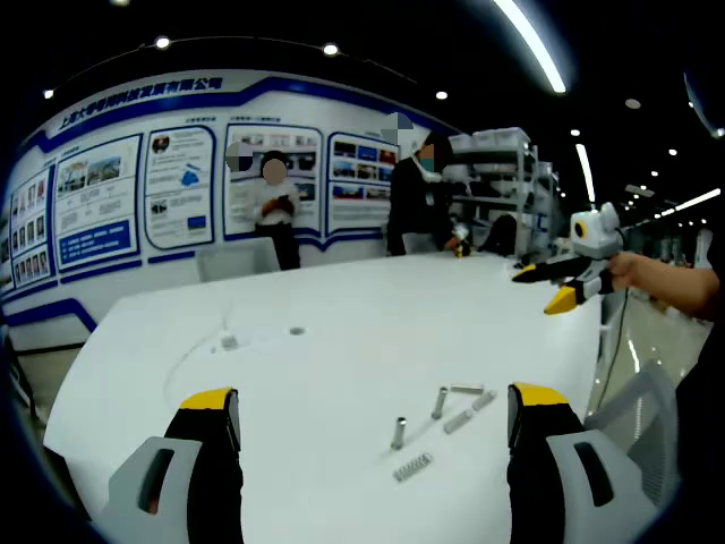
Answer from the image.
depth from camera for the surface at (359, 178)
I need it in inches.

96.3

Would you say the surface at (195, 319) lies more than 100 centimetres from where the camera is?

no

